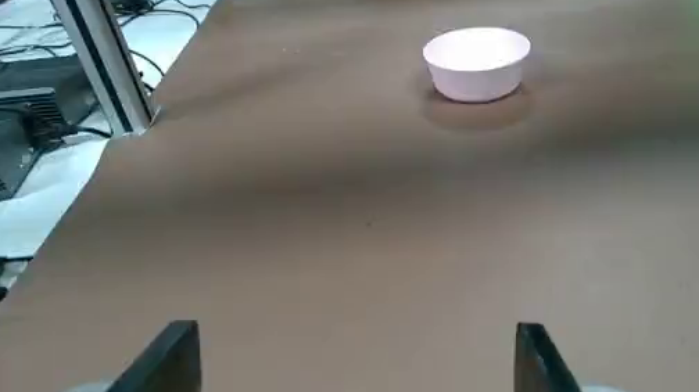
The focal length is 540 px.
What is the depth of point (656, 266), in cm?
37.2
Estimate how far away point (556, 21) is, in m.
0.76
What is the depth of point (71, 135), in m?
0.66
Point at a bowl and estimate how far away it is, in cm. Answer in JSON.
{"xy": [476, 64], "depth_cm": 61.7}
